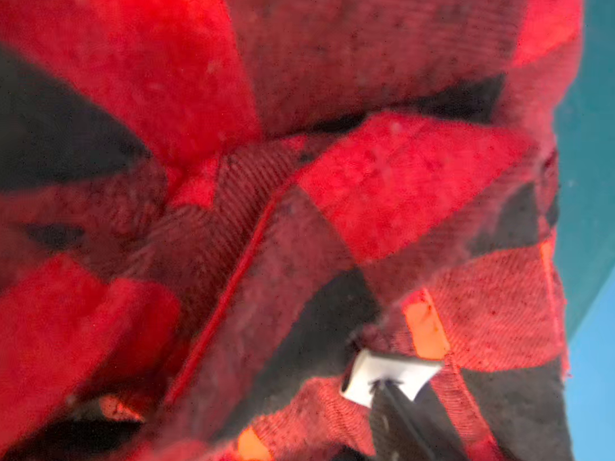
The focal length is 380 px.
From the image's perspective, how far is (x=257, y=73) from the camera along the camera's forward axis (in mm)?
72

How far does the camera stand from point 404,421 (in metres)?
0.09

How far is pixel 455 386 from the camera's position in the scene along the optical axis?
4.63 inches

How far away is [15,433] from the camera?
5.5 centimetres

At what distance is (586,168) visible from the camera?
17.1 centimetres

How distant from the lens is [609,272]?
0.22m

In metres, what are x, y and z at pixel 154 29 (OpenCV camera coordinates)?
(-0.026, -0.032, 0.060)

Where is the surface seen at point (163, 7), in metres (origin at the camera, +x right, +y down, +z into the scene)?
(-0.024, -0.035, 0.058)

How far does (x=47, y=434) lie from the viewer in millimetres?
60

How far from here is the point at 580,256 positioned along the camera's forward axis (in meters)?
0.20
